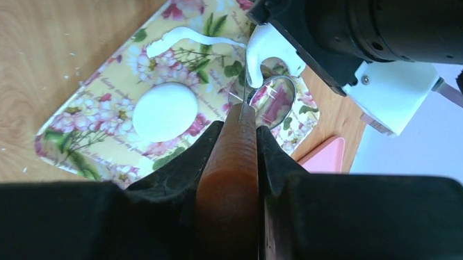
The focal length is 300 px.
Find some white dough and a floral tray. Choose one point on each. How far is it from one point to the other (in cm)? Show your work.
White dough: at (165, 110), depth: about 27.3 cm
Floral tray: at (88, 142), depth: about 24.7 cm
Offset in the image plane: about 6.2 cm
Depth offset = 27.3 - 24.7 = 2.6 cm
Distance = sqrt(offset in the image plane^2 + depth offset^2) = sqrt(6.2^2 + 2.6^2) = 6.7 cm
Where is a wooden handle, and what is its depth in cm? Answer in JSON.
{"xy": [227, 194], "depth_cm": 8.3}
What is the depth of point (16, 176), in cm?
22.5
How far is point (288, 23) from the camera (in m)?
0.176
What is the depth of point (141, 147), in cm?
28.2
